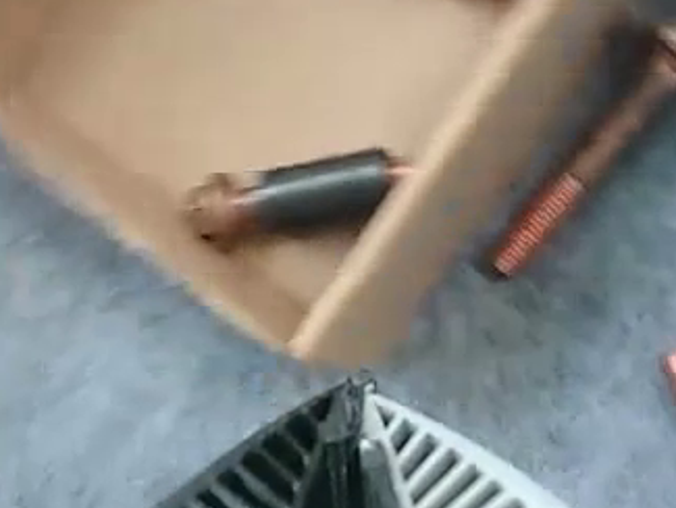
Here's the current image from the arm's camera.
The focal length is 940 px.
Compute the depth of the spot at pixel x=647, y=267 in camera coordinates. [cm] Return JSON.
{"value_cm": 22.3}
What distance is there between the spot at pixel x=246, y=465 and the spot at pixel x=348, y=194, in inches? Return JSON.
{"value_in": 5.0}
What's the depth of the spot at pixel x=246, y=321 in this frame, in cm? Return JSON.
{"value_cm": 20.7}
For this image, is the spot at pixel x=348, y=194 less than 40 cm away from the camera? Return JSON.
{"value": true}
